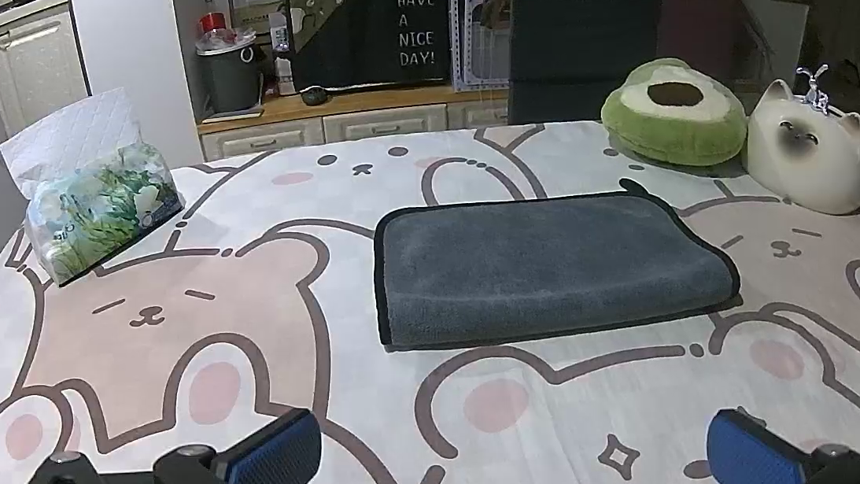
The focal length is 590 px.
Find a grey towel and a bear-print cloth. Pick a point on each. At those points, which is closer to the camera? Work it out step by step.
Grey towel: pixel (513, 269), depth ≈ 50.1 cm
Bear-print cloth: pixel (544, 454), depth ≈ 37.0 cm
Compare the depths: 37.0 < 50.1
Closer to the camera: bear-print cloth
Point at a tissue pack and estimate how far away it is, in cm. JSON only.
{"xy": [97, 188], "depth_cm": 50.4}
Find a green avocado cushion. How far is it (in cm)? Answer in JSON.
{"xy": [670, 113], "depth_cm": 63.7}
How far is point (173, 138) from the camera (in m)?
1.996
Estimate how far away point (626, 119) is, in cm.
66.3
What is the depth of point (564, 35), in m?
1.291
